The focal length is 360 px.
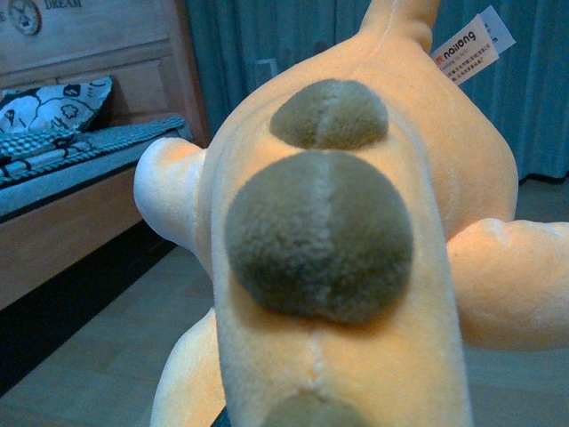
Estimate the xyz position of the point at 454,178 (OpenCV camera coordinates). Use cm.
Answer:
(5.0, -1.1, 10.3)

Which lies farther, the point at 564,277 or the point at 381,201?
the point at 564,277

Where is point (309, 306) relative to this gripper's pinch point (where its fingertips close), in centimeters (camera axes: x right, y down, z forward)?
(-0.4, -0.9, -4.8)

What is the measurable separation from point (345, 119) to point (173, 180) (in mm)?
79

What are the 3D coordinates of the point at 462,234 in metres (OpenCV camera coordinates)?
(0.052, 0.005, 0.103)

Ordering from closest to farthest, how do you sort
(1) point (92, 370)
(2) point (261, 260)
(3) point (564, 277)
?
(2) point (261, 260)
(3) point (564, 277)
(1) point (92, 370)

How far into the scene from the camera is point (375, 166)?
6.2cm

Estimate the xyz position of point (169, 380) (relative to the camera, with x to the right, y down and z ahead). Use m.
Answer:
(-0.036, 0.051, 0.110)

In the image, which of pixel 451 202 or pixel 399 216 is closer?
pixel 399 216

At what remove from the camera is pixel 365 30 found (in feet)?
0.460

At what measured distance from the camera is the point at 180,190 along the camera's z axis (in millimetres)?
119

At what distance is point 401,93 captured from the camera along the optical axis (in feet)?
0.361

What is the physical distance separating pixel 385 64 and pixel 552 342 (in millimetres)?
99

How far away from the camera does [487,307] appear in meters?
0.095

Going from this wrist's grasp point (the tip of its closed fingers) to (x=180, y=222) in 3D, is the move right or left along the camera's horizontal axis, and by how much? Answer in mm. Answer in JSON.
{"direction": "left", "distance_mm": 43}

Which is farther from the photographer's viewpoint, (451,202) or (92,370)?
(92,370)

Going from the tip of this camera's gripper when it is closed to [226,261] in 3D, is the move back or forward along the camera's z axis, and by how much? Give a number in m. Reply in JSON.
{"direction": "back", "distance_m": 0.041}

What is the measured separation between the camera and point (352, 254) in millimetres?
51

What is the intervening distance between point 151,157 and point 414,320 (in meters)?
0.117

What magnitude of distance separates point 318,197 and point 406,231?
0.015 metres

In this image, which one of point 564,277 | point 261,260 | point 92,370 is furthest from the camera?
point 92,370

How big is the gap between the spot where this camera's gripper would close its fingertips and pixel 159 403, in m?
0.058

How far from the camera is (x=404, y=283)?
0.179ft

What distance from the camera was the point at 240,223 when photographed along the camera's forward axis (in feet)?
0.180

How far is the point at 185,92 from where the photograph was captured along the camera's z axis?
1252 mm
